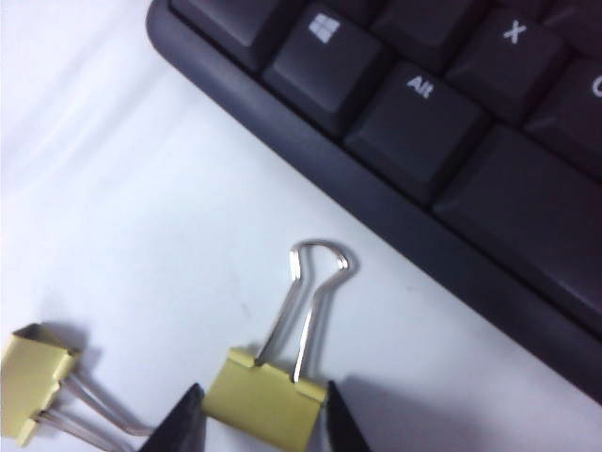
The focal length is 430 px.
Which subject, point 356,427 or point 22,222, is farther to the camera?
point 22,222

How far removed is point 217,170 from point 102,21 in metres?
0.054

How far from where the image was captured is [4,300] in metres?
0.114

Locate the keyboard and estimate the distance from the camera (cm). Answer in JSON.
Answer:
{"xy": [451, 160], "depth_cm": 8.7}

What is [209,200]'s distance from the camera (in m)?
0.111

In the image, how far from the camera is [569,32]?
8.2cm

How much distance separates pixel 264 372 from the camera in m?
0.101

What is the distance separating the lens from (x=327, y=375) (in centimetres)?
10.5

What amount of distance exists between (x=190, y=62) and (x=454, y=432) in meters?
0.107

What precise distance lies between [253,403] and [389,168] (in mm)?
61

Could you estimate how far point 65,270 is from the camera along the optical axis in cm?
11.3

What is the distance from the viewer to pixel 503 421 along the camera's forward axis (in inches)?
3.95

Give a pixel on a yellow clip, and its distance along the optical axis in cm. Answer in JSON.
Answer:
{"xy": [265, 398], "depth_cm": 9.9}

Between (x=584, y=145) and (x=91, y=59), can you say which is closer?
(x=584, y=145)

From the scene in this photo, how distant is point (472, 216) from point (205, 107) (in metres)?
0.072

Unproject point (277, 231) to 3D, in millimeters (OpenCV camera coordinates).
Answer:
(-7, 2, 109)

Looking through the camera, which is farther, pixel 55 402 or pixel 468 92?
pixel 55 402

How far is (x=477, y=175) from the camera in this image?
86 mm

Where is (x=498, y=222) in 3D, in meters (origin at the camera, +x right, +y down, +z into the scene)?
(0.038, 0.000, 0.086)
